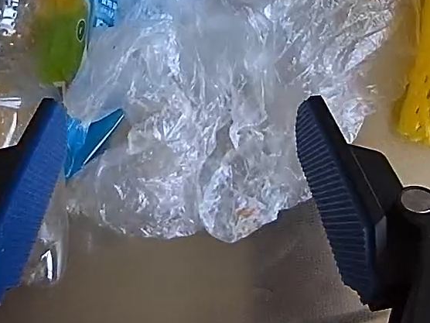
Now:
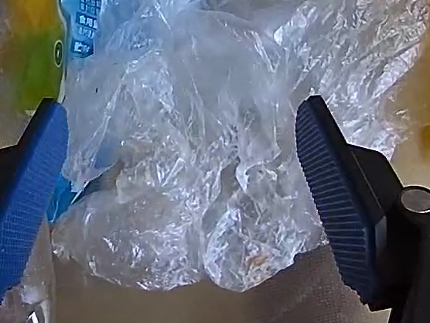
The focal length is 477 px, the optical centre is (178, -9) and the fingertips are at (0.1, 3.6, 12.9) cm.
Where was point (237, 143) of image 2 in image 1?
[230, 106]
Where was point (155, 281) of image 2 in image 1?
[157, 228]
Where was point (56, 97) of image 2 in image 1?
[71, 78]
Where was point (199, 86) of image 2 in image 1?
[201, 55]
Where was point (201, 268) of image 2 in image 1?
[197, 218]
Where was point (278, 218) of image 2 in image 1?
[264, 174]
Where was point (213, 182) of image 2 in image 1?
[210, 137]
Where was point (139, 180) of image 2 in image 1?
[148, 133]
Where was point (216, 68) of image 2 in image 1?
[215, 41]
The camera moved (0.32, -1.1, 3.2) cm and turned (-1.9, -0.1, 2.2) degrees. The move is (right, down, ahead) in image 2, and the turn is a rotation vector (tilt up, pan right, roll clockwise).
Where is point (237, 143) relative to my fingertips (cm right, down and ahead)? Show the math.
Same point in image 1: (230, 106)
Lens distortion: small
Corrected for the turn = (230, 106) rotated by (1.9, 0.1, -2.2) degrees = (235, 87)
Parallax in y = 87 − 143 = -56 px
Pixels from centre = 87 − (-9) = 96 px
Depth = (focal length × move down − pixels from centre × move ahead) ÷ parallax = (477 × (-1.1) − 96 × 3.2) ÷ (-56) = (-524.7 − 307.2) ÷ (-56) = -831.9 ÷ (-56) = 14.9 cm
Right of the camera ≈ 1.9 cm
Down from the camera ≈ 5.0 cm
Offset = (right, down, depth) − fingertips = (1.9, 5.0, 14.9) − (0.1, 3.6, 12.9) = (1.8, 1.4, 2.0) cm
If I closed now, would that point be between the fingertips? no
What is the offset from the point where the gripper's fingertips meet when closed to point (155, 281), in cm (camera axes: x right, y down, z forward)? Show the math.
Same point in image 1: (157, 228)
Lens distortion: too large to triangulate
Estimated depth ≈ 14.0 cm
Right of the camera ≈ -0.8 cm
Down from the camera ≈ 9.8 cm
Offset = (right, down, depth) − fingertips = (-0.8, 9.8, 14.0) − (0.1, 3.6, 12.9) = (-0.9, 6.2, 1.1) cm
If I closed now, would that point be between the fingertips? no
